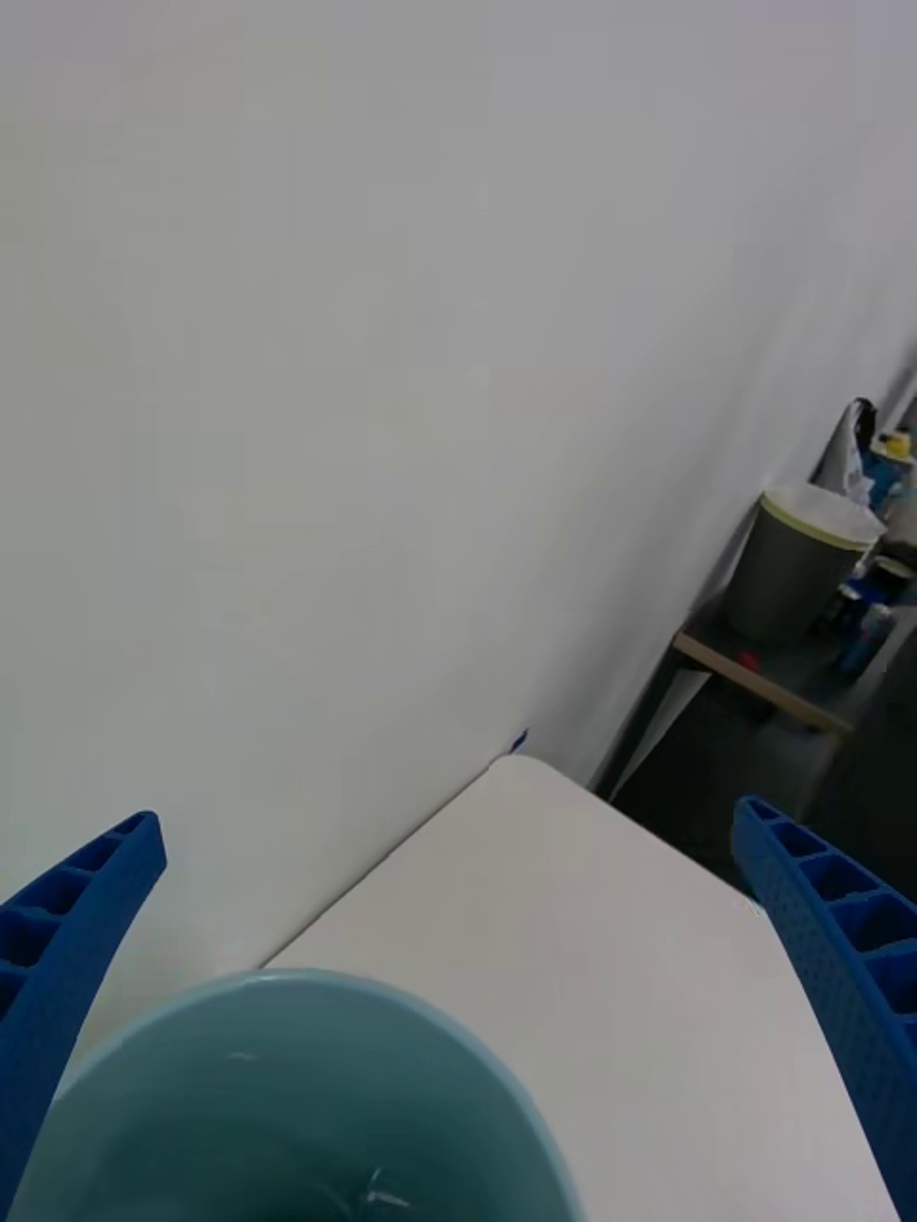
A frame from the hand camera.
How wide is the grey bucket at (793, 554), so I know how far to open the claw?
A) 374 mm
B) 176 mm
B
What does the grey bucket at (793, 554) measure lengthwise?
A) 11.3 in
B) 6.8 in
A
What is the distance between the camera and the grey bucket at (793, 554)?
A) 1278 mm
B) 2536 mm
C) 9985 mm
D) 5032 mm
A
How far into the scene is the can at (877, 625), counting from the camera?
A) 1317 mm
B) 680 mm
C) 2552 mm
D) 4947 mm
A
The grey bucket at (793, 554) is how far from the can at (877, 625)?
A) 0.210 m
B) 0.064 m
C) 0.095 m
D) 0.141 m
A
